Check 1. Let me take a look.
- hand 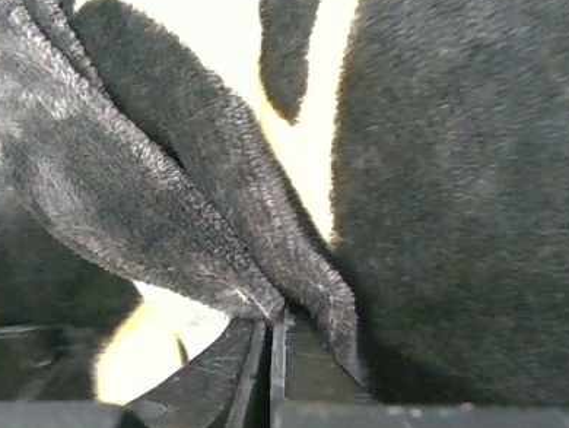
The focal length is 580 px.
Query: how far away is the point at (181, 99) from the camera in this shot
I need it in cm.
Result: 13.2 cm
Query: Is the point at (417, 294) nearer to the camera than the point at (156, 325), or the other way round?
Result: the point at (417, 294)
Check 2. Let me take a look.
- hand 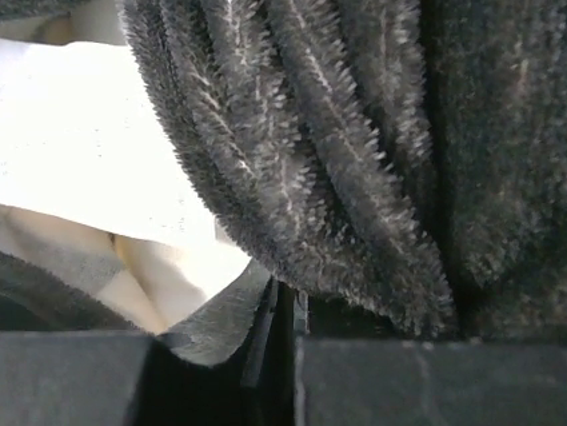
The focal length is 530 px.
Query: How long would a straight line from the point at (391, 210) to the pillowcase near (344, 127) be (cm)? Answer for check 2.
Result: 1.4 cm
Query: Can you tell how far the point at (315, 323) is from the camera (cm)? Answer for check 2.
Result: 8.4 cm
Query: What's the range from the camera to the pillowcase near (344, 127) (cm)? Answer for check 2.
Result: 7.6 cm
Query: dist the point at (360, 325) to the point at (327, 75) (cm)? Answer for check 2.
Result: 3.9 cm
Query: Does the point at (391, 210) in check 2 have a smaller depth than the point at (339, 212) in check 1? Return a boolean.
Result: true
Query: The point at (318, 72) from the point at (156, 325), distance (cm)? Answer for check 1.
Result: 8.6 cm
